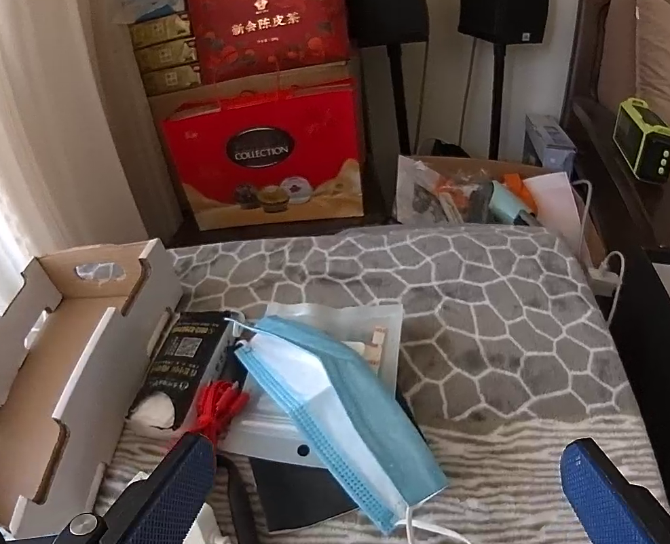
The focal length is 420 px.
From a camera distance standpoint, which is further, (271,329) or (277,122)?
(277,122)

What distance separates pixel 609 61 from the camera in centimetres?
73.4

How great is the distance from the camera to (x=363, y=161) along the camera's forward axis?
28.88 inches

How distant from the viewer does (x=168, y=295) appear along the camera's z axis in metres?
0.338

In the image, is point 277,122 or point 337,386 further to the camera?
point 277,122

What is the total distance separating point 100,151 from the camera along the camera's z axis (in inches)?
21.86

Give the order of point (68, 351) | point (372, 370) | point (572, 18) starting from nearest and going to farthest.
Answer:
1. point (372, 370)
2. point (68, 351)
3. point (572, 18)

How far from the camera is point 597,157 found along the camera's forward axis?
0.647m

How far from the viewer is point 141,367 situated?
291mm

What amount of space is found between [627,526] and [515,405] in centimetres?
19.2

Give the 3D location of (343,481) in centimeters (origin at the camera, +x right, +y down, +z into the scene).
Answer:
(0.2, 11.1, 20.2)

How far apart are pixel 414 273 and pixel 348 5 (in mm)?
583

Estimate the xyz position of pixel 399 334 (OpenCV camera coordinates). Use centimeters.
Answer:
(4.2, 4.1, 27.0)

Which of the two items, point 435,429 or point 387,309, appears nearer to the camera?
point 435,429

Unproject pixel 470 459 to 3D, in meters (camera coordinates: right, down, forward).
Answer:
(0.077, 0.109, 0.215)

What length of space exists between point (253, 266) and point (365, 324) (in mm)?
143

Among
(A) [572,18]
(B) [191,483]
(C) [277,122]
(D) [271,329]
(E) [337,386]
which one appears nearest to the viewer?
(B) [191,483]

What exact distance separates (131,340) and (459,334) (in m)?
0.243

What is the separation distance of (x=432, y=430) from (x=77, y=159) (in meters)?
0.585

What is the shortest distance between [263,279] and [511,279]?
0.214m

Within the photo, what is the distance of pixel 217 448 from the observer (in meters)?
0.236

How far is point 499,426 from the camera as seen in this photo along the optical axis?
22.8cm

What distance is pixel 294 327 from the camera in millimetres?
272
